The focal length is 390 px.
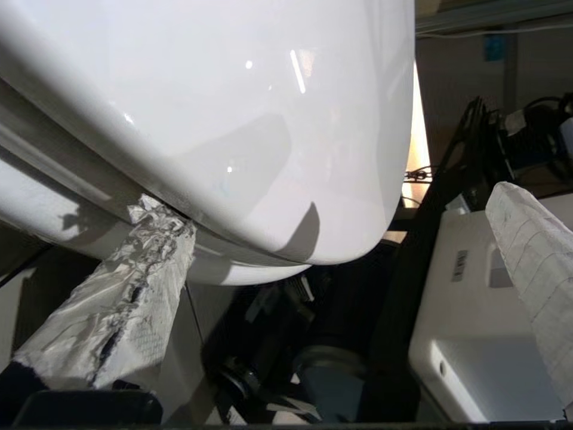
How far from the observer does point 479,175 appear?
1.952ft

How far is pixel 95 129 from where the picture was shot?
107 mm

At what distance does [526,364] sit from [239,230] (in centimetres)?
26.4

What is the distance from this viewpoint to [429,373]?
1.004 ft

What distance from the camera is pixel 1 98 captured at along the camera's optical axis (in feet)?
0.34

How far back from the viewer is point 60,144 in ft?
0.38

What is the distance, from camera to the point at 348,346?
0.42m

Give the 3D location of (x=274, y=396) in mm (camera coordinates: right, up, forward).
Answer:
(-19, -308, 651)

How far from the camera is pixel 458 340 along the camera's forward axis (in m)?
0.29

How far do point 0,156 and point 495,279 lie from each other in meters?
0.33

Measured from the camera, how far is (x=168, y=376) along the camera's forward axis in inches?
16.30

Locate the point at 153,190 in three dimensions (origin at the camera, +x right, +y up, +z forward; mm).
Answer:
(-43, 8, 129)

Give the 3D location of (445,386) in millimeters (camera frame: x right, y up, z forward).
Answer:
(132, -142, 310)

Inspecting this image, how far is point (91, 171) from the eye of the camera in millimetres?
122

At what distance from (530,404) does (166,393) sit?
350mm
